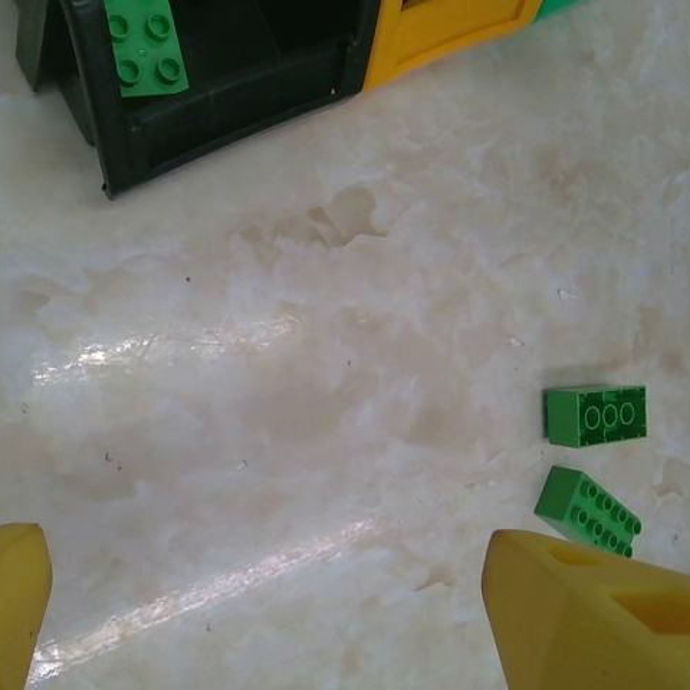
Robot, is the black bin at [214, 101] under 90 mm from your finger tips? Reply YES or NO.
NO
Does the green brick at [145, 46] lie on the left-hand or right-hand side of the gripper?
left
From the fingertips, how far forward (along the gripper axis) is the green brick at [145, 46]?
approx. 0.169 m
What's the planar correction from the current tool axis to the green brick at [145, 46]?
0.046 m to the left and 0.082 m up
